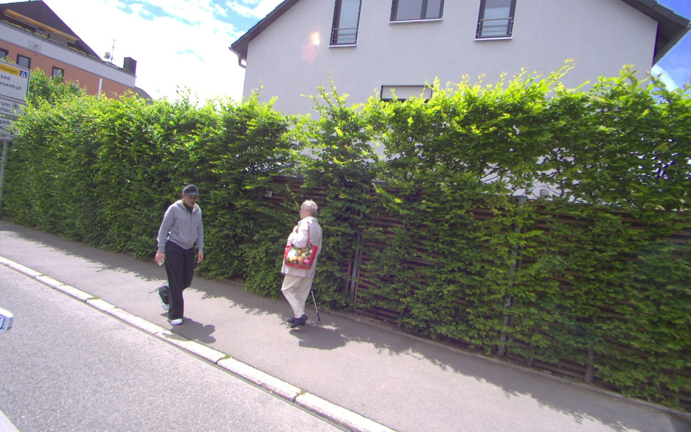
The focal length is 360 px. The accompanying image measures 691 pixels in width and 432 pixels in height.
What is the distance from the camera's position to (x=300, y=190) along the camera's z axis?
5950 mm

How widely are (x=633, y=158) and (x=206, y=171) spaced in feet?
19.7

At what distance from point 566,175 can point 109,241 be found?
893 cm

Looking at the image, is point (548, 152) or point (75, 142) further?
point (75, 142)

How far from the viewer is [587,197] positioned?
3642 mm

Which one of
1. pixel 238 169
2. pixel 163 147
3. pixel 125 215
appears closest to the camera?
pixel 238 169

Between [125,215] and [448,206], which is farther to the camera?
[125,215]

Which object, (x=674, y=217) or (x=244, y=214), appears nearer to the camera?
(x=674, y=217)

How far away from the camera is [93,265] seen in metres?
6.63

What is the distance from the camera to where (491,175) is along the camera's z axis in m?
4.29

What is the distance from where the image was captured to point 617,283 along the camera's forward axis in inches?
139

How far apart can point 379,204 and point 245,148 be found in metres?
2.58

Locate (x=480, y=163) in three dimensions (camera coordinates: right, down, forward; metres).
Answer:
(1.56, -0.70, 4.16)

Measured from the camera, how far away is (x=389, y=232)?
5.08 m

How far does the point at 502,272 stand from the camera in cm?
404

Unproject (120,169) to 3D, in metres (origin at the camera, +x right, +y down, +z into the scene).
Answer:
(-4.70, -1.12, 7.37)

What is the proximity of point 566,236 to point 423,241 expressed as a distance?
169 cm

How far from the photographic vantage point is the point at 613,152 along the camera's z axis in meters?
3.53

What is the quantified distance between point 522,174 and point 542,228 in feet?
2.26

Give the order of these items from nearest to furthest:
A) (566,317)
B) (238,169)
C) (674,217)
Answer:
(674,217), (566,317), (238,169)

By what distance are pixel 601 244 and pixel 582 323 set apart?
86 centimetres

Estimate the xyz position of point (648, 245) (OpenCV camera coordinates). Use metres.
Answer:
(2.87, 0.18, 3.38)

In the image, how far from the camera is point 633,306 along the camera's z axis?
12.0 ft
